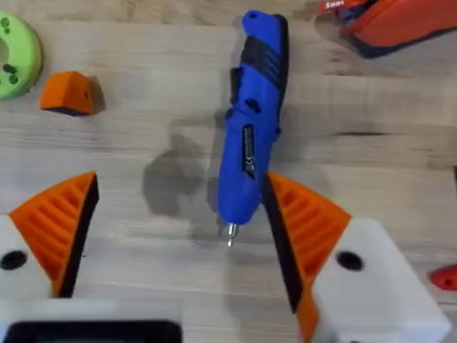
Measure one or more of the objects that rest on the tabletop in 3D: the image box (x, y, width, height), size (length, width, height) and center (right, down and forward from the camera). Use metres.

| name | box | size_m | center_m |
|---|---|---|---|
| orange plastic block | [40, 71, 54, 45] | [0.039, 0.028, 0.087] | [-0.144, -0.071, 0.311] |

